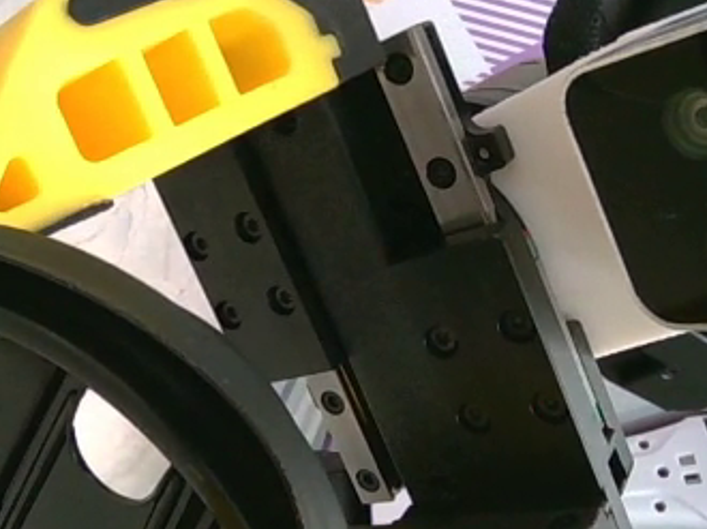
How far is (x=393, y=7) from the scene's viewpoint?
2.174 ft

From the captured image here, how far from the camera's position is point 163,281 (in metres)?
0.632

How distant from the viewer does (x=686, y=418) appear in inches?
17.99

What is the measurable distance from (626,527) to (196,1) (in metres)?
0.115

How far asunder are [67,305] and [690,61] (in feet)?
0.270

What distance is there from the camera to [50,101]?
97 millimetres

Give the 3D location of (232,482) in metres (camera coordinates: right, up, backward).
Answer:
(-0.010, -0.018, -0.069)

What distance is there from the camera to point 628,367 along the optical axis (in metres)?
0.244

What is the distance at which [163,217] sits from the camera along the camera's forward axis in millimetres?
662

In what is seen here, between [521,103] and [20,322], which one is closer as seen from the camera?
[20,322]

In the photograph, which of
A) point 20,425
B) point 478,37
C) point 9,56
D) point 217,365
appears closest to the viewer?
point 217,365

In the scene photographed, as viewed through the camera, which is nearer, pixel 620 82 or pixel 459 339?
pixel 620 82

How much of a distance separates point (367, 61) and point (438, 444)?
76mm

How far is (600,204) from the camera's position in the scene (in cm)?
13.0

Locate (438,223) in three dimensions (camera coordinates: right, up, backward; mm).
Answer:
(15, 7, -156)

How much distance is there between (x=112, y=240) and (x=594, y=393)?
0.498 m

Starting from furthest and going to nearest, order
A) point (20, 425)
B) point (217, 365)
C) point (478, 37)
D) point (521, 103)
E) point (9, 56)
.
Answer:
point (478, 37), point (521, 103), point (20, 425), point (9, 56), point (217, 365)

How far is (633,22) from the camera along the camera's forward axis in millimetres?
184

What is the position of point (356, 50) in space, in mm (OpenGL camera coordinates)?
(0, 33, -129)

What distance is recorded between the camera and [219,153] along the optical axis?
159 millimetres

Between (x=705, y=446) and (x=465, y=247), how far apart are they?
359 mm

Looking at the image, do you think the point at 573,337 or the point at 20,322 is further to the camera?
the point at 573,337
